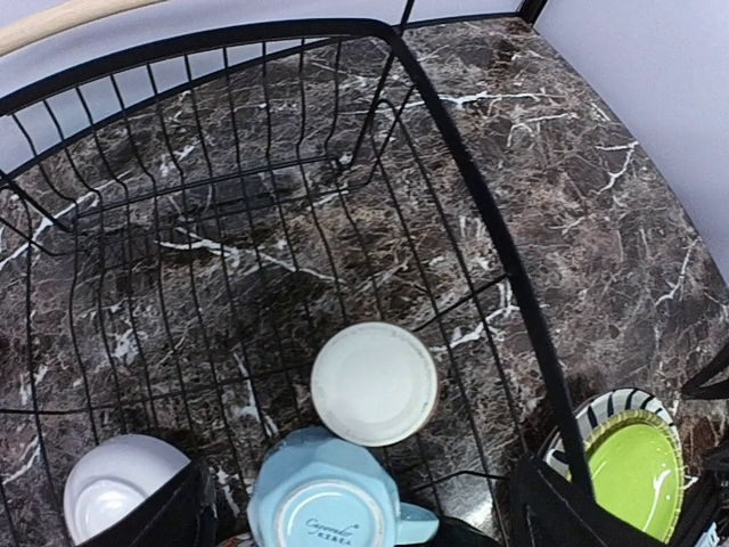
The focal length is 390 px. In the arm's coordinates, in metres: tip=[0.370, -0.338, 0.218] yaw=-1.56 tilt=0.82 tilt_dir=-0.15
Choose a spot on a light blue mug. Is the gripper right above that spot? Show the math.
Light blue mug: at (322, 490)
Where the gripper would land: (335, 461)
Error right in the picture ≈ -0.005 m
Error up in the picture ≈ -0.013 m
Picture right, in the arm's axes = (cos(yaw), sin(yaw)) = (cos(-1.56), sin(-1.56)) = (0.011, -1.000)
Picture up, in the arm's axes = (-sin(yaw), cos(yaw)) = (1.000, 0.011)
Move = error right · picture right + error up · picture up = -0.005 · (0.011, -1.000) + (-0.013) · (1.000, 0.011) = (-0.013, 0.005) m
Goal = tip + move = (0.370, -0.338) + (-0.013, 0.005) = (0.357, -0.333) m
Length of the move = √((-0.013)² + 0.005²) = 0.014 m
Lined up (within 0.02 m)? 0.014 < 0.02, so yes
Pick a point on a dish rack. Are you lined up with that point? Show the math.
Dish rack: at (244, 202)
Where the gripper would land: (335, 461)
Error right in the picture ≈ -0.070 m
Error up in the picture ≈ 0.204 m
Picture right, in the arm's axes = (cos(yaw), sin(yaw)) = (cos(-1.56), sin(-1.56)) = (0.011, -1.000)
Picture up, in the arm's axes = (-sin(yaw), cos(yaw)) = (1.000, 0.011)
Move = error right · picture right + error up · picture up = -0.070 · (0.011, -1.000) + 0.204 · (1.000, 0.011) = (0.203, 0.072) m
Goal = tip + move = (0.370, -0.338) + (0.203, 0.072) = (0.573, -0.266) m
Length of the move = √(0.203² + 0.072²) = 0.215 m
Lined up (within 0.02 m)? 0.215 ≥ 0.02, so no
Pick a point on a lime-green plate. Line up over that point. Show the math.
Lime-green plate: at (633, 450)
Where the gripper would land: (335, 461)
Error right in the picture ≈ 0.272 m
Error up in the picture ≈ -0.032 m, ignoring height (the point only appears above the landing spot because of the viewpoint)
Picture right, in the arm's axes = (cos(yaw), sin(yaw)) = (cos(-1.56), sin(-1.56)) = (0.011, -1.000)
Picture up, in the arm's axes = (-sin(yaw), cos(yaw)) = (1.000, 0.011)
Move = error right · picture right + error up · picture up = 0.272 · (0.011, -1.000) + (-0.032) · (1.000, 0.011) = (-0.029, -0.272) m
Goal = tip + move = (0.370, -0.338) + (-0.029, -0.272) = (0.341, -0.610) m
Length of the move = √((-0.029)² + (-0.272)²) = 0.274 m
Lined up before the move (within 0.02 m)? 0.274 ≥ 0.02, so no
